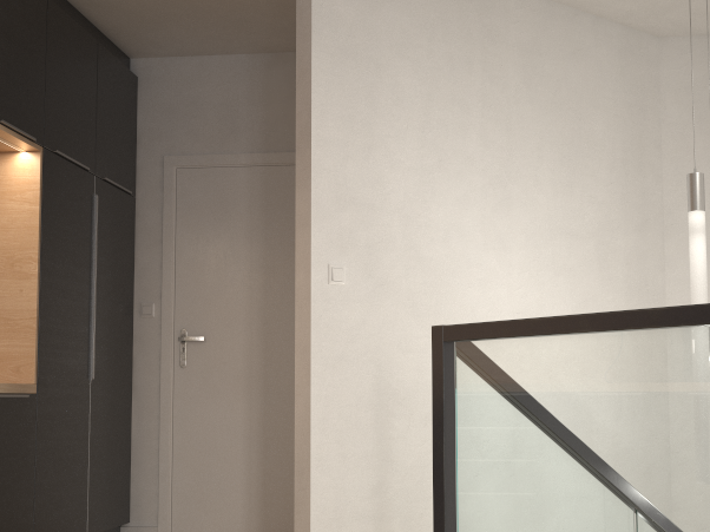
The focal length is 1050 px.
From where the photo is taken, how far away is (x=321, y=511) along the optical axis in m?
3.98

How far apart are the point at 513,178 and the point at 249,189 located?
1.64 meters

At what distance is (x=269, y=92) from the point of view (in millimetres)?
5860

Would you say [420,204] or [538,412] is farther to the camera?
[420,204]

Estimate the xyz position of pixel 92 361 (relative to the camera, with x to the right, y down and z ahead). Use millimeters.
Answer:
(-1291, 472, 5172)

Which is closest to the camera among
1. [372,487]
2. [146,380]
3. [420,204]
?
[372,487]

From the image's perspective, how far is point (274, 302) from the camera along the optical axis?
18.7 feet

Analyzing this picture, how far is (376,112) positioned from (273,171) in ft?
5.09

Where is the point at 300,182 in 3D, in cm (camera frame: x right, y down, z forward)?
(-22, -33, 418)

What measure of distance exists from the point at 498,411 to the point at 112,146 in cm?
325

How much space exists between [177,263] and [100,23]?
1324 mm

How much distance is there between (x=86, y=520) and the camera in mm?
5067

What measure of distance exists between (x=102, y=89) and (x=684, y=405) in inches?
150

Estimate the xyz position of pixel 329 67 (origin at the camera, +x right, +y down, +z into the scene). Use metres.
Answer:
(-0.10, -0.79, 4.23)

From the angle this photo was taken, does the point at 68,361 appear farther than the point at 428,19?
Yes

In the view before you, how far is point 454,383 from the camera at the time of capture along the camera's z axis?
3153 millimetres

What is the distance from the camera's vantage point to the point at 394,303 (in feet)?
14.1

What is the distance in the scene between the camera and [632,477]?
2578 mm

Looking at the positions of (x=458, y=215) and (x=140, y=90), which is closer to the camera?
(x=458, y=215)

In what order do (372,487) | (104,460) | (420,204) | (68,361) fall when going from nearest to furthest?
(372,487)
(420,204)
(68,361)
(104,460)

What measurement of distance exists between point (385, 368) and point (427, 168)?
89 cm

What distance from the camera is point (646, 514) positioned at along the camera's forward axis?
253 cm

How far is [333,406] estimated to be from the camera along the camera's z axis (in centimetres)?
407
